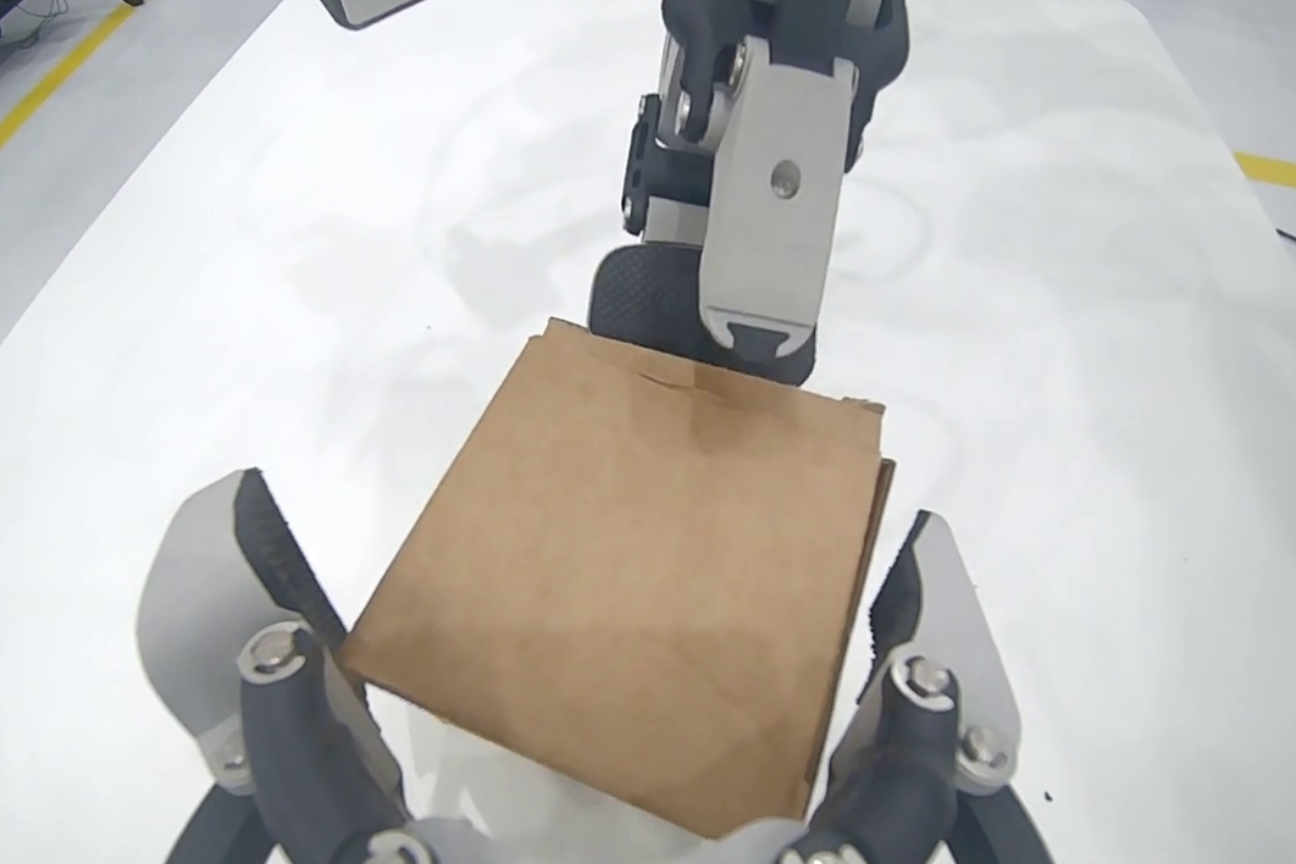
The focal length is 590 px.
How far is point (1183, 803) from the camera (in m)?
0.16
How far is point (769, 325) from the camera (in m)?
0.11
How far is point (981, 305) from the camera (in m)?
0.25
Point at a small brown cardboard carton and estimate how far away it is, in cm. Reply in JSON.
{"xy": [624, 566], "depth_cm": 10.5}
